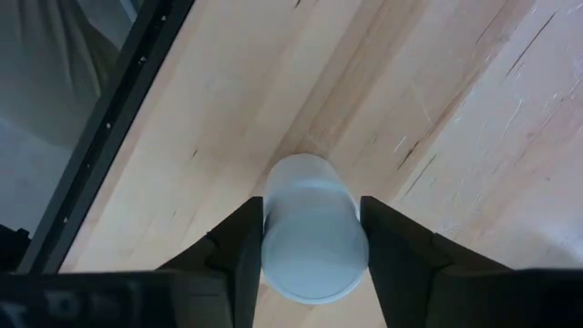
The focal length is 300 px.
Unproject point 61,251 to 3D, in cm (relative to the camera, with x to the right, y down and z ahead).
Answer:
(-13.1, 5.2, 16.9)

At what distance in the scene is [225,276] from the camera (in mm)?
58

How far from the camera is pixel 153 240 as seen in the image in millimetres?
168

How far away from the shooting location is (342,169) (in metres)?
0.16

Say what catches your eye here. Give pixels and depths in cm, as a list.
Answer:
- dark frame rail (108, 128): 15.5 cm

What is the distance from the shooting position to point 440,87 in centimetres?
15.1

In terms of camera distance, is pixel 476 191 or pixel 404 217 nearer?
pixel 404 217

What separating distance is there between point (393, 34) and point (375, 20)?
0.01 m

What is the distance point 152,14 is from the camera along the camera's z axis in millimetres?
142

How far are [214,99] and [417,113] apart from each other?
0.10 metres

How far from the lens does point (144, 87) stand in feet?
0.49

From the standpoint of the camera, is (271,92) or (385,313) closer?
(385,313)

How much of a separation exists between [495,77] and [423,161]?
2.16 inches

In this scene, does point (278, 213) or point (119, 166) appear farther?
point (119, 166)

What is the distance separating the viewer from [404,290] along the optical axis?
0.237 feet

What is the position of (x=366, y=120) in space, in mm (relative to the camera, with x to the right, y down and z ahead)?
(40, -21, 154)

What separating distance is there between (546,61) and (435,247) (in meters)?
0.14

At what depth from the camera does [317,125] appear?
154 millimetres
